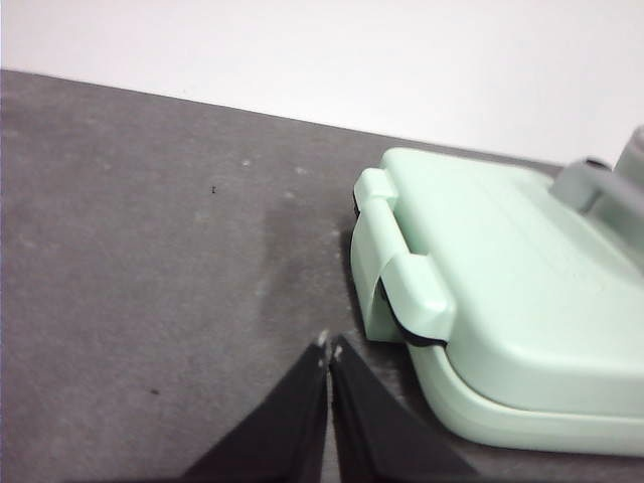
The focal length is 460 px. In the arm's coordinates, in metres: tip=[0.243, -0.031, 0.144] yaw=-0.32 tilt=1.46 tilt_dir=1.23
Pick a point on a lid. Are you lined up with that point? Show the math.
Lid: at (533, 286)
Where the gripper would land if lowered vertically: below the image
Error right in the image ≈ 0.120 m
Error up in the image ≈ 0.118 m
Image right, in the arm's axes = (cos(yaw), sin(yaw)) = (cos(-0.32), sin(-0.32)) = (0.949, -0.315)
Image up, in the arm's axes = (-sin(yaw), cos(yaw)) = (0.315, 0.949)
Move = error right × image right + error up × image up = 0.120 × (0.949, -0.315) + 0.118 × (0.315, 0.949) = (0.151, 0.074) m
New position = tip + move = (0.243, -0.031) + (0.151, 0.074) = (0.394, 0.043) m
Length of the move = √(0.151² + 0.074²) = 0.168 m
Lined up (within 0.02 m)? 0.168 ≥ 0.02, so no
